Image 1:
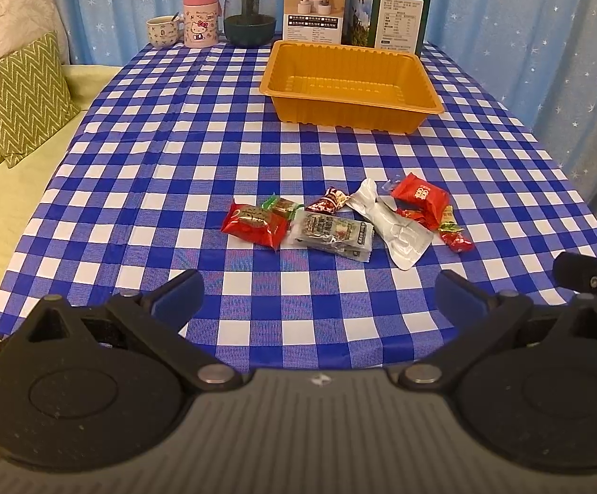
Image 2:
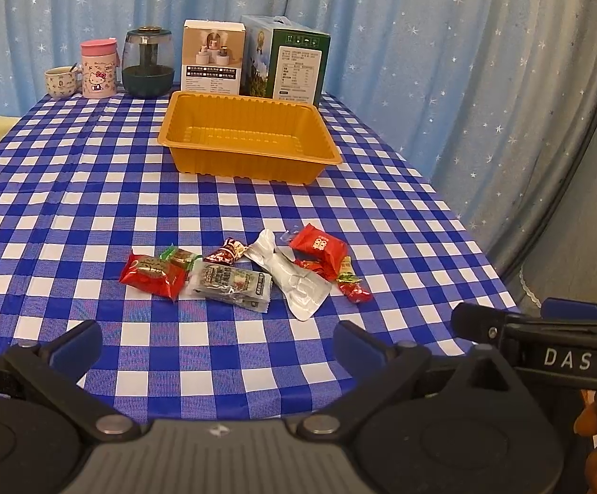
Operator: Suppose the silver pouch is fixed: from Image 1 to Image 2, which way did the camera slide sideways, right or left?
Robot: right
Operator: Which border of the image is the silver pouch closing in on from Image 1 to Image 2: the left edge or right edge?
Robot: left edge
